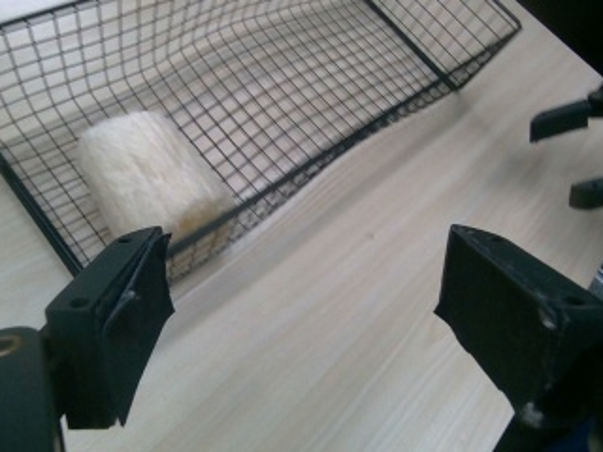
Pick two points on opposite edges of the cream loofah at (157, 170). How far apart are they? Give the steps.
Physical size: about 5.6 cm
Edge pixels: (98, 203), (194, 151)
Apparent size = sqrt((194 - 98)^2 + (203 - 151)^2) = 109 px
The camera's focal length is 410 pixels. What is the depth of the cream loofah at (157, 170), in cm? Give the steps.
Depth = focal length * physical size / apparent size = 410 * 5.6 / 109 = 21.1 cm
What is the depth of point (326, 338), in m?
0.26
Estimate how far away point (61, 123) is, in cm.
26.7
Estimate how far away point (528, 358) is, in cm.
6.9
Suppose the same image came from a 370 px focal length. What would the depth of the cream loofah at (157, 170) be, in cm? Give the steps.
Depth = focal length * physical size / apparent size = 370 * 5.6 / 109 = 19.0 cm
